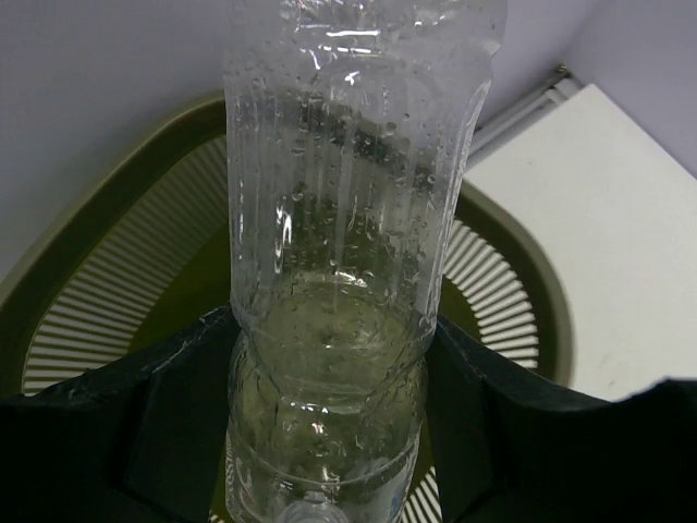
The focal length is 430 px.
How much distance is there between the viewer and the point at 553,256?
0.509 meters

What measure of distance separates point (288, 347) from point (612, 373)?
46.5 cm

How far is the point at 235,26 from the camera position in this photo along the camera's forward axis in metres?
0.224

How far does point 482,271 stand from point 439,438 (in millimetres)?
165

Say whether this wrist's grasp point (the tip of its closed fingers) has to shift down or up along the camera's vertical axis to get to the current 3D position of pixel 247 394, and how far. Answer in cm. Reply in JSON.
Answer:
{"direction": "down", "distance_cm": 2.5}

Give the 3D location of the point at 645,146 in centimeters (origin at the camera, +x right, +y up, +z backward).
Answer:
(38.0, 15.2, -54.2)

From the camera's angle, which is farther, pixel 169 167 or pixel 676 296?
pixel 676 296

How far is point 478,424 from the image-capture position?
8.0 cm

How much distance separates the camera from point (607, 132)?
1.807 feet

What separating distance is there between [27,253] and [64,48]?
0.321 feet

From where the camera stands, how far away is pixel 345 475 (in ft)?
0.452

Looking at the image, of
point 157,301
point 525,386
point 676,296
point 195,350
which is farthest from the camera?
point 676,296

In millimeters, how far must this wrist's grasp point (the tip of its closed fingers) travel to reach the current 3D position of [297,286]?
15

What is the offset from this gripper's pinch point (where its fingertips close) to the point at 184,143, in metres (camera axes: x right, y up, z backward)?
(-0.090, 0.089, -0.101)

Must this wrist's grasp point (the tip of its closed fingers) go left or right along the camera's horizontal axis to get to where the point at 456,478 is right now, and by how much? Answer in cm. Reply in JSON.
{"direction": "right", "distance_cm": 3.1}

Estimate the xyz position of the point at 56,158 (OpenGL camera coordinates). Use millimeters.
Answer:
(-155, 57, -225)

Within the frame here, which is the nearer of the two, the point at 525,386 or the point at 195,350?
the point at 525,386

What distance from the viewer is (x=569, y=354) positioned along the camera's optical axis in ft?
0.654

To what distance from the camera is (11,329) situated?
0.696 ft

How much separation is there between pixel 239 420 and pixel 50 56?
174 mm

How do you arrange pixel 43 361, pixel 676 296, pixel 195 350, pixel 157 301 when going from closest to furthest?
pixel 195 350, pixel 43 361, pixel 157 301, pixel 676 296

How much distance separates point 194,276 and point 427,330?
0.865ft

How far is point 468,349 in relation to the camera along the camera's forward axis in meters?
0.102

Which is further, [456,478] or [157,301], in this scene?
[157,301]

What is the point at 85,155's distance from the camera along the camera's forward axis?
235mm

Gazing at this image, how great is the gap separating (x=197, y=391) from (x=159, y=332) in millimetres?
250

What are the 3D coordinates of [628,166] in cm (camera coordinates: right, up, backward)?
(35.5, 12.6, -53.6)
